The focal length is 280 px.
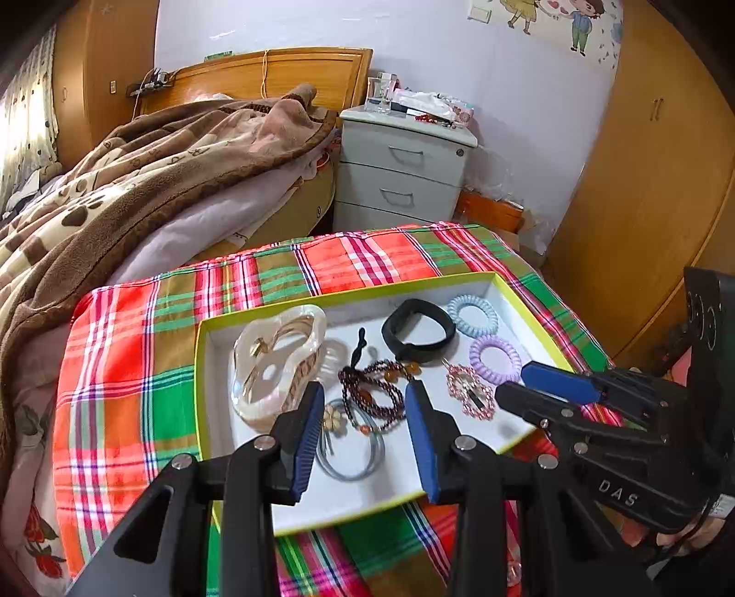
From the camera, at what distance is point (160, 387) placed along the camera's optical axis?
6.82 inches

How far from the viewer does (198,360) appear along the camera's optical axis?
0.539 feet

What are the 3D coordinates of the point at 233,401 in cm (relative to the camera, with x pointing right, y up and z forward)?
(-7.6, -5.0, 14.9)

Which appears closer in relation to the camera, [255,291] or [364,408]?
[364,408]

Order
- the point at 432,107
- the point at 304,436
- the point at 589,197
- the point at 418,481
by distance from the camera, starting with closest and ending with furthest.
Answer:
the point at 304,436
the point at 418,481
the point at 432,107
the point at 589,197

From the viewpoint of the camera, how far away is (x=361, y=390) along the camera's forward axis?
189 mm

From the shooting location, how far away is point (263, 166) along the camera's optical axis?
48.3cm

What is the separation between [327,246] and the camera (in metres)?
0.295

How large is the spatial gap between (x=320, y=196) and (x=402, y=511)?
2.737 ft

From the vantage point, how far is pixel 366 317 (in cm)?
23.9

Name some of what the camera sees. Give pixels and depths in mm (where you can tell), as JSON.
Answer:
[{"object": "grey nightstand", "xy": [404, 170], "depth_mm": 761}, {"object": "dark bead bracelet", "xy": [349, 381]}, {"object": "black wristband", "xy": [418, 331], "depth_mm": 244}, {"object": "wooden wardrobe", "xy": [643, 184]}, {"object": "brown blanket", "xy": [138, 175]}, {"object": "grey hair tie", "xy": [354, 464]}]

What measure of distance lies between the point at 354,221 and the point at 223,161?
522 millimetres

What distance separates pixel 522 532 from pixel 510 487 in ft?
0.052

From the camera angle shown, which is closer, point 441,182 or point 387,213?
point 441,182

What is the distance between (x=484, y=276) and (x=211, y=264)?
28.5cm

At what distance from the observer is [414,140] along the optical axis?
687 mm

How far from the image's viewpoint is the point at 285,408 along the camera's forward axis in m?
0.158

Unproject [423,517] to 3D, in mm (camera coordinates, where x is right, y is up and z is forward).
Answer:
(38, -128, 143)
